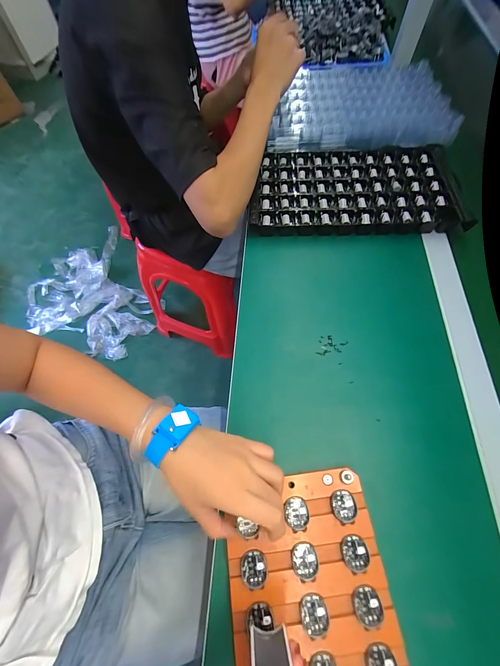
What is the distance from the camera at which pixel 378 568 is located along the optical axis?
27.9 centimetres

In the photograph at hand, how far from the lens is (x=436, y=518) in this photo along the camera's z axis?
304 mm

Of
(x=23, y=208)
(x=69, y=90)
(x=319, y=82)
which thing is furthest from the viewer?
(x=23, y=208)

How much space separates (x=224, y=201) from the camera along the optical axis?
0.413m

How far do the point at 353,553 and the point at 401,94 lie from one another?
2.574ft

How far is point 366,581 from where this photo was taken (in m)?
0.273

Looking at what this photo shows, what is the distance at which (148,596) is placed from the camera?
363mm

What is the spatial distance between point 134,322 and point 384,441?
1.081m

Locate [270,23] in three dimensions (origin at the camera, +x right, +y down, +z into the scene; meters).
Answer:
(0.032, -0.478, 0.442)

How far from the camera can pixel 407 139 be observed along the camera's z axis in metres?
0.547

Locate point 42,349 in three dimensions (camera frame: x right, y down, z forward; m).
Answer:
(-0.222, 0.018, 0.307)

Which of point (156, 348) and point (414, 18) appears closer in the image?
point (414, 18)

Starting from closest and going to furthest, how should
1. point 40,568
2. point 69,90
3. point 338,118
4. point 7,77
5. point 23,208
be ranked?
1. point 40,568
2. point 69,90
3. point 338,118
4. point 23,208
5. point 7,77

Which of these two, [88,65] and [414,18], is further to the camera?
[414,18]

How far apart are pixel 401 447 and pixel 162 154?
0.515 metres

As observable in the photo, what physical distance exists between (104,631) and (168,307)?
42.00 inches

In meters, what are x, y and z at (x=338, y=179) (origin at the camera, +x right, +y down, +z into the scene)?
(0.158, -0.273, 0.511)

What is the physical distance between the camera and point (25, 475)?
0.309 meters

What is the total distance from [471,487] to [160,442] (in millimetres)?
330

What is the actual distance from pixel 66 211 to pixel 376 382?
174.3cm

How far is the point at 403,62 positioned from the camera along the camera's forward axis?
624mm

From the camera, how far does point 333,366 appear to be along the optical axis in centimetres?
38.9

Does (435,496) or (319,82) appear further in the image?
(319,82)
